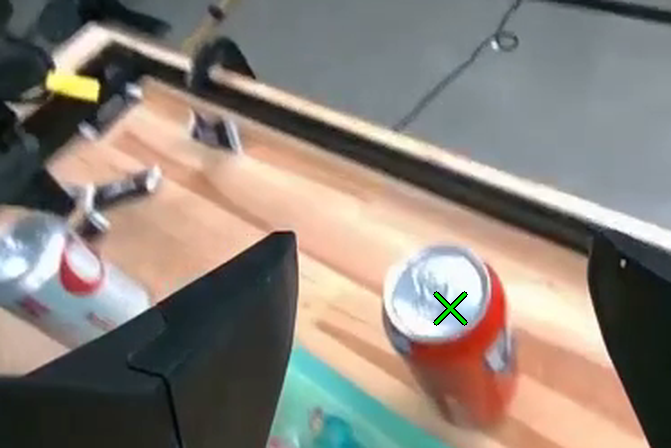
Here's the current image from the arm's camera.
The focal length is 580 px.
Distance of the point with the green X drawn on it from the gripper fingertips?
Roughly 186 millimetres.

